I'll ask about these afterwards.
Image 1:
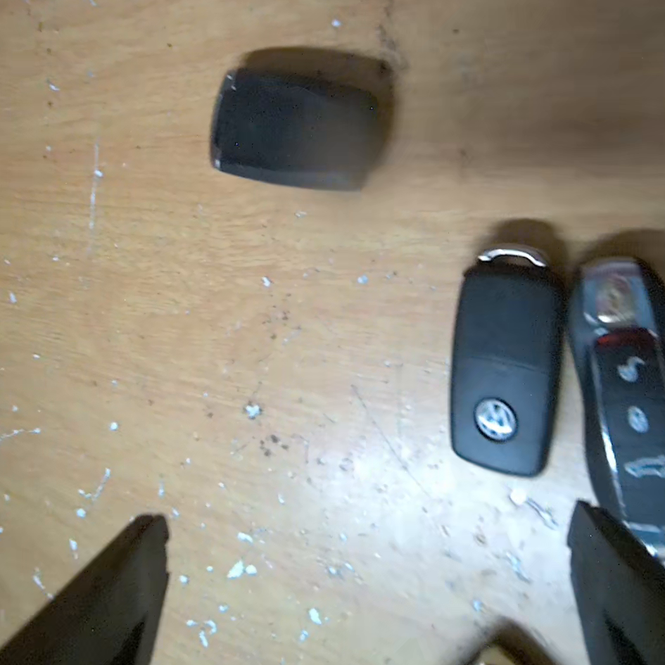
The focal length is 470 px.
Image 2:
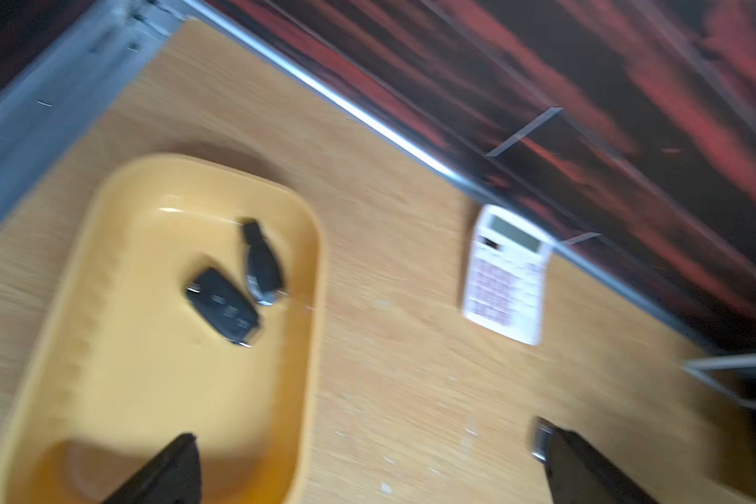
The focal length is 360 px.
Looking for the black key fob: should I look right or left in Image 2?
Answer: left
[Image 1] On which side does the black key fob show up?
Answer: right
